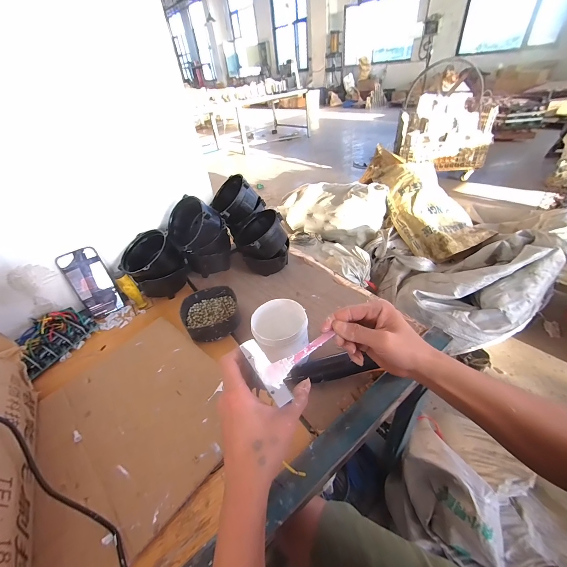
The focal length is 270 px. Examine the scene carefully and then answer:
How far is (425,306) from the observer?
46.81 inches

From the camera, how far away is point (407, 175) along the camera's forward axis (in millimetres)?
1638

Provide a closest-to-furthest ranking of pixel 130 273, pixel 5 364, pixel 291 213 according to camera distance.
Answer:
pixel 5 364 → pixel 130 273 → pixel 291 213

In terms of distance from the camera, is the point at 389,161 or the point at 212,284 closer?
the point at 212,284

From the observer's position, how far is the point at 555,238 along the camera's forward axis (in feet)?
4.28

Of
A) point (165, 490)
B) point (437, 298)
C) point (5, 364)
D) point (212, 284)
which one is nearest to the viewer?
point (165, 490)

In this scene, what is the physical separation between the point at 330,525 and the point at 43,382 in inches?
23.48

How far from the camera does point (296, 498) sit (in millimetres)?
344

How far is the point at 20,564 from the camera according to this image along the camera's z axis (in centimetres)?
29.0

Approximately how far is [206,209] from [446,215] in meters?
1.54

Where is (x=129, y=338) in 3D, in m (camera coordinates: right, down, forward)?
(-0.339, 0.121, 0.585)

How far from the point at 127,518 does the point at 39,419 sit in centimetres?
25.4

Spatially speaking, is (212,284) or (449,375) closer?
(449,375)

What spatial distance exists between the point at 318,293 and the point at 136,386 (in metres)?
0.42

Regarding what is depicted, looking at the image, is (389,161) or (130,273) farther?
(389,161)

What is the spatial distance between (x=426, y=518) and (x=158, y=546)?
2.505 feet

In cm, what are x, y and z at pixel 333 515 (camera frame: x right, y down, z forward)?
(8.8, 40.9, 46.8)

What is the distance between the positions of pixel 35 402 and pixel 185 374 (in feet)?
0.85

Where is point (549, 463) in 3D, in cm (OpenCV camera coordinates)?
(30.6, 20.8, 30.6)

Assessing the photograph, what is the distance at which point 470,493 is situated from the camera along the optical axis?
673 millimetres

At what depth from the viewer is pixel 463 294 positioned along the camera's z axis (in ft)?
3.97

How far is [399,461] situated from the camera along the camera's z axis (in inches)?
34.37

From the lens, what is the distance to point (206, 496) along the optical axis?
0.35m
